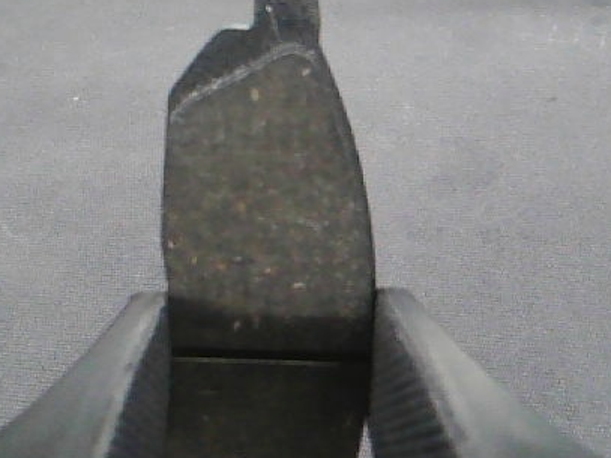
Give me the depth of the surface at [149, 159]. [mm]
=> approximately 518 mm
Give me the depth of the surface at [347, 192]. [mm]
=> approximately 122 mm
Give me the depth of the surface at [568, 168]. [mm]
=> approximately 477 mm
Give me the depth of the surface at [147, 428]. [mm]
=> approximately 103 mm
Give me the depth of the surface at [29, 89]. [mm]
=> approximately 597 mm
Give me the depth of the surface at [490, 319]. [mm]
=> approximately 401 mm
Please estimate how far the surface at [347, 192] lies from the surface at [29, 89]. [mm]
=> approximately 541 mm
